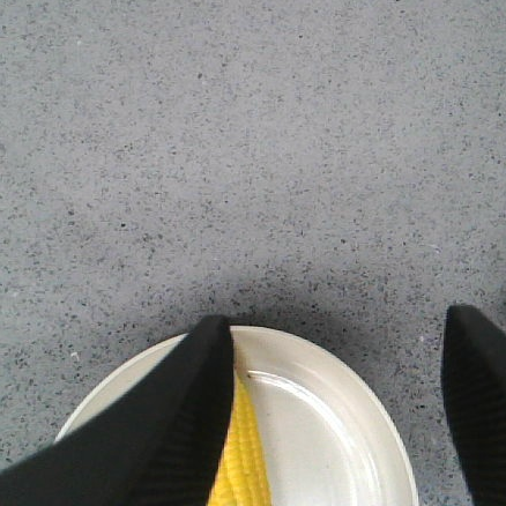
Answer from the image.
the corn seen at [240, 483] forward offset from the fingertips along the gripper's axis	10.7 centimeters
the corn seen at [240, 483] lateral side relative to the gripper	left
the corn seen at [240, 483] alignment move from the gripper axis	left 4.5 centimeters; down 15.2 centimeters
